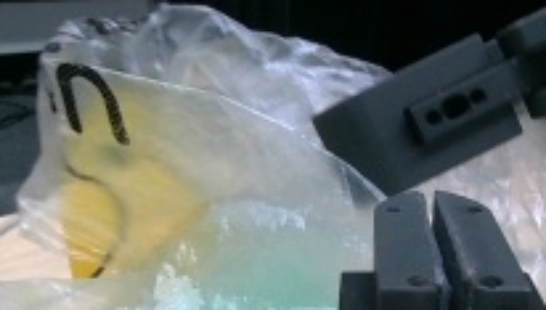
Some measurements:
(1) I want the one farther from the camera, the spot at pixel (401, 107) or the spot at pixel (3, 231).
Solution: The spot at pixel (3, 231)
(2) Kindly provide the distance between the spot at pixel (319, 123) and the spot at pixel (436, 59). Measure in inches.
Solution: 1.1 in
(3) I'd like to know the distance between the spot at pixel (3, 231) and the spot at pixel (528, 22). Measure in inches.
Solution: 15.8 in
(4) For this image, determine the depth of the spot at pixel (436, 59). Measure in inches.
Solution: 4.8 in
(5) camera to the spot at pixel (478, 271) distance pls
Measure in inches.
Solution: 3.0 in
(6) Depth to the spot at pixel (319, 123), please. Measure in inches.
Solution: 5.1 in
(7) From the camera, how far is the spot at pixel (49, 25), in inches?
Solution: 77.3 in
